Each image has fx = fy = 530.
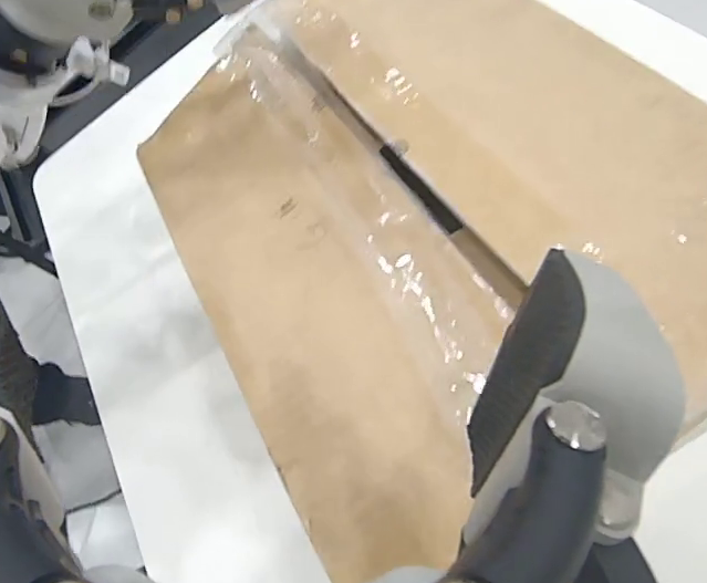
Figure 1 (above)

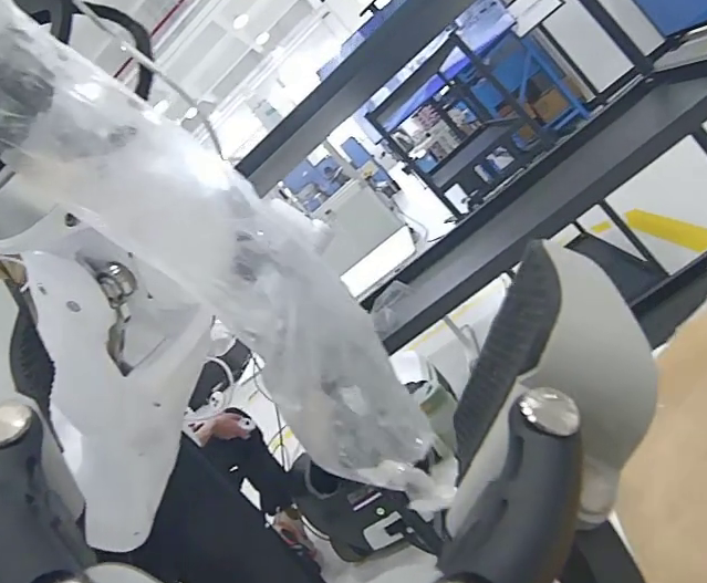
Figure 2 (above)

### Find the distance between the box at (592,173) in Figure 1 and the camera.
0.232m.

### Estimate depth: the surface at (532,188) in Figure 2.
0.968m.

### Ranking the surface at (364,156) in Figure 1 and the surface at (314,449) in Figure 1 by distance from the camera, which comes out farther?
The surface at (364,156) in Figure 1.

